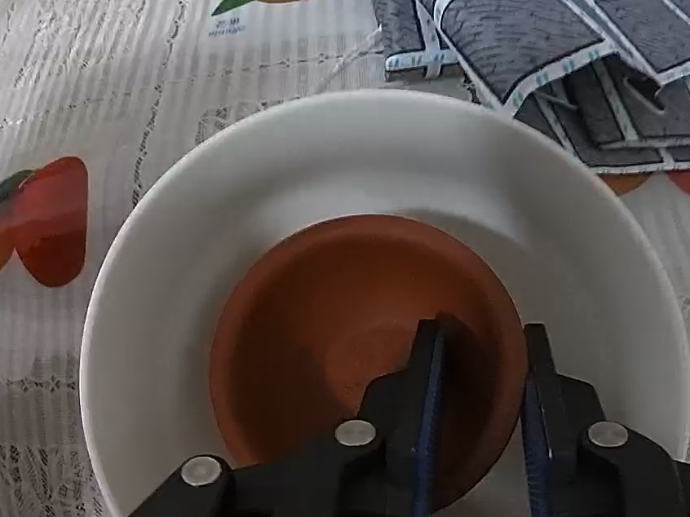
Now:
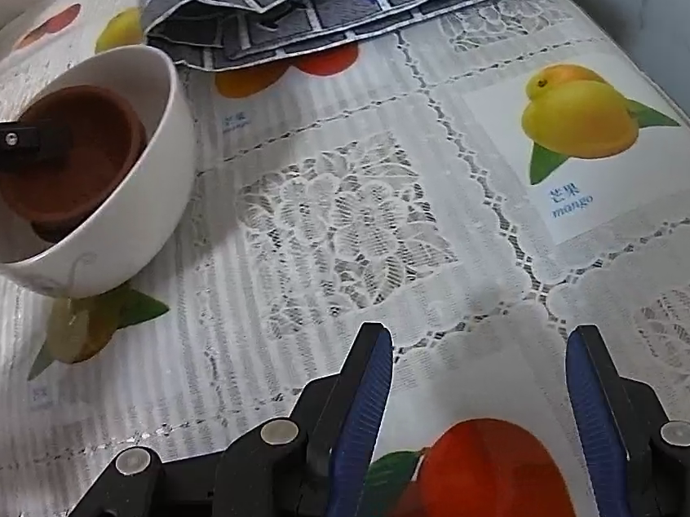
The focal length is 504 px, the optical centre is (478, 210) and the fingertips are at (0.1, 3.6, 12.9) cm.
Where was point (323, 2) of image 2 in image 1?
out of view
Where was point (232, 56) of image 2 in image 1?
[604, 142]
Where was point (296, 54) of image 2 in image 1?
[684, 165]
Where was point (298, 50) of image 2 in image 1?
[687, 158]
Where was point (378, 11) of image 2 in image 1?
out of view
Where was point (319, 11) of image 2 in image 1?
out of view
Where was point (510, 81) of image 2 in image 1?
out of view
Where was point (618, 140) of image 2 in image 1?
out of view
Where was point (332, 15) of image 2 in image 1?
out of view
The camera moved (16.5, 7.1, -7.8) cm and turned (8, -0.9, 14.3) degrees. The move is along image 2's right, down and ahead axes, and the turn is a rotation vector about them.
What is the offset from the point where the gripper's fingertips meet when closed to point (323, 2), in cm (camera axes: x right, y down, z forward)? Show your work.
In image 1: out of view, so can't triangulate
Depth by eye ≈ 25.6 cm
Right of the camera ≈ -8.7 cm
Down from the camera ≈ -11.6 cm
From the fingertips = (right, down, depth) - fingertips = (-8.7, -11.6, 25.6) - (0.1, 3.6, 12.9) = (-8.8, -15.2, 12.7) cm
Would the fingertips close on that exact spot? no
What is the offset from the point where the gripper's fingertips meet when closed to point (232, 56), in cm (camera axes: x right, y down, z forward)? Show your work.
In image 1: (604, 142)
Lens distortion: too large to triangulate
Depth by eye ≈ 22.9 cm
Right of the camera ≈ -12.7 cm
Down from the camera ≈ -7.9 cm
From the fingertips = (right, down, depth) - fingertips = (-12.7, -7.9, 22.9) - (0.1, 3.6, 12.9) = (-12.8, -11.5, 10.0) cm
Would the fingertips close on that exact spot? no
